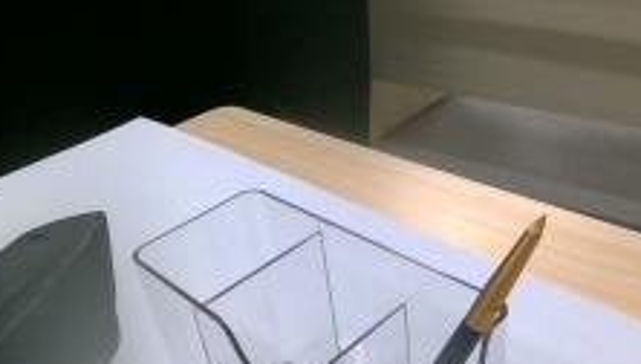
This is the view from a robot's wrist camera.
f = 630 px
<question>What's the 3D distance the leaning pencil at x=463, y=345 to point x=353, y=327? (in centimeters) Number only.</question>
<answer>7.2</answer>
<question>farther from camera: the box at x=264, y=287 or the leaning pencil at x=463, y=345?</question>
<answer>box</answer>
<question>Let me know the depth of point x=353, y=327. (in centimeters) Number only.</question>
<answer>25.1</answer>
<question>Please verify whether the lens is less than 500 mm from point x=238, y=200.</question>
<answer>Yes.</answer>
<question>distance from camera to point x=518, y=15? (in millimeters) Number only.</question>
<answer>1462</answer>
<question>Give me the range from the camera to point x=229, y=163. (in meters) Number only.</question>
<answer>0.525</answer>
